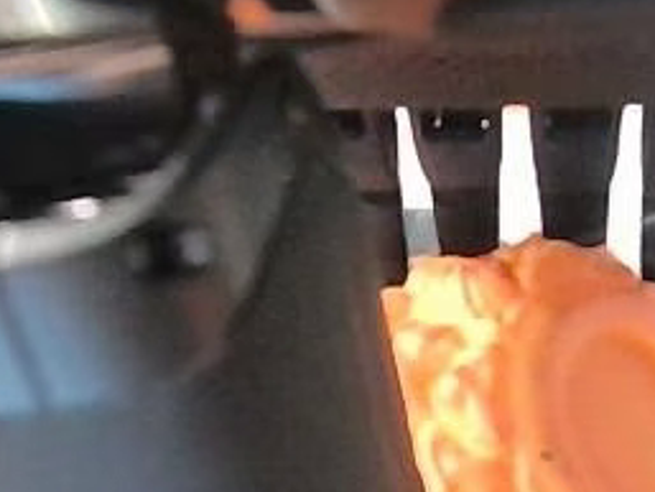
The depth at pixel (289, 248) is 6 centimeters.
Seen from the camera, pixel (472, 274) lies at a depth of 12 centimeters.
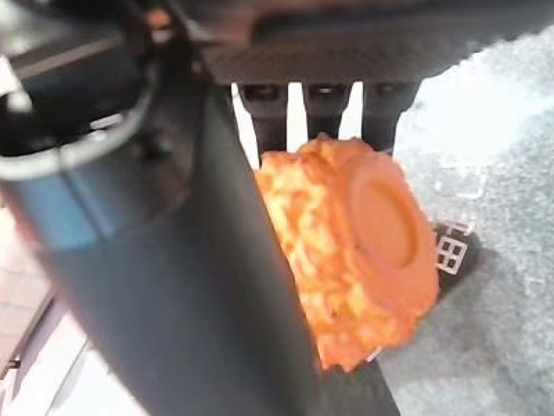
The depth at pixel (369, 182) is 14 centimeters.
Seen from the camera, pixel (306, 171) lies at a depth of 13 centimeters.
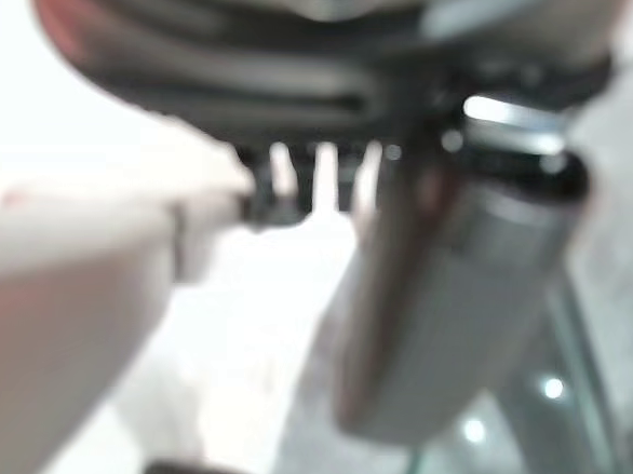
The depth at pixel (9, 379) is 9 centimeters.
Seen from the camera, pixel (448, 346) lies at a depth of 6 centimeters.
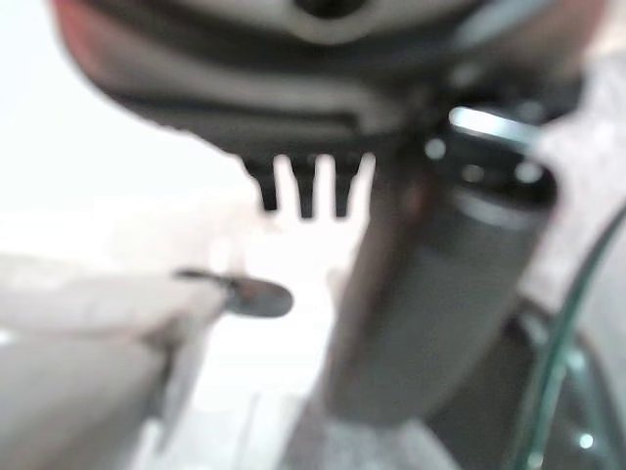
The depth at pixel (32, 432) is 8 centimeters.
Seen from the camera, pixel (121, 392) lies at a depth of 11 centimeters.
